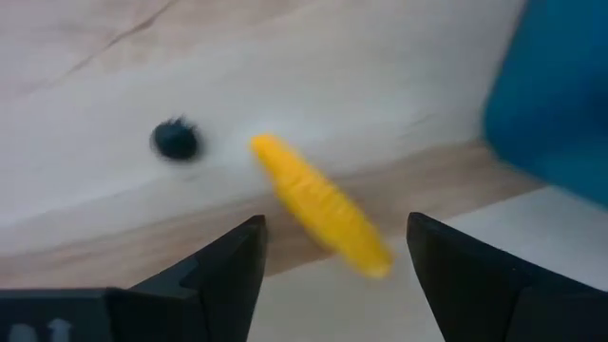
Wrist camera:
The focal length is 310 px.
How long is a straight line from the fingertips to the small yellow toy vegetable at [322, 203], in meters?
I'd put it at 0.013 m.
